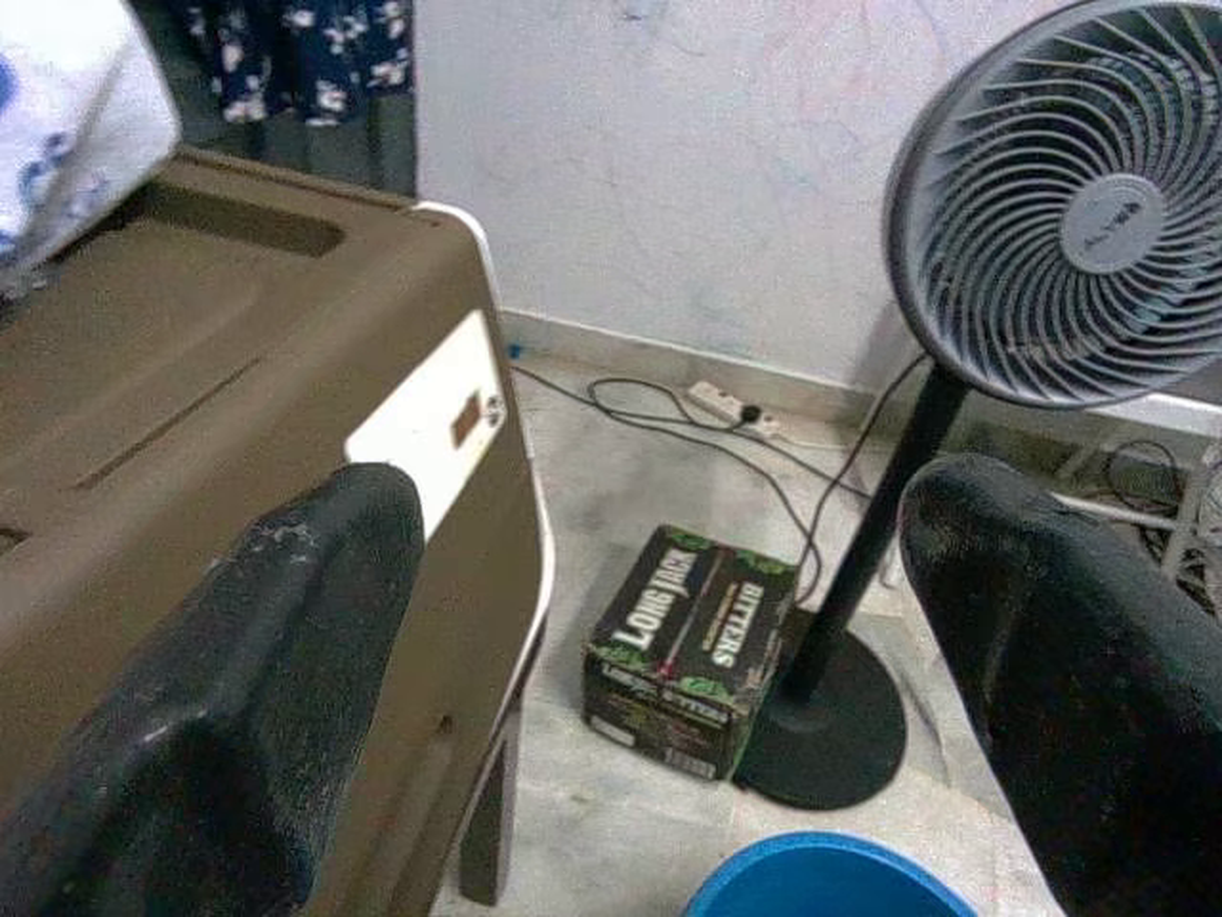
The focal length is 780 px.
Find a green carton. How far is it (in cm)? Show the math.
Location: (688, 619)
Edge pixels: (646, 753), (723, 543)
Apparent size = √((723 − 646)² + (753 − 543)²) = 224 px
Actual size ≈ 26.8 cm
Distance from the camera = focal length × actual size / apparent size = 780 × 26.8 / 224 = 93.3 cm
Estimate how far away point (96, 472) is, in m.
0.182
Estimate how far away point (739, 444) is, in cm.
140.5
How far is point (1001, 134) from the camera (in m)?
0.489
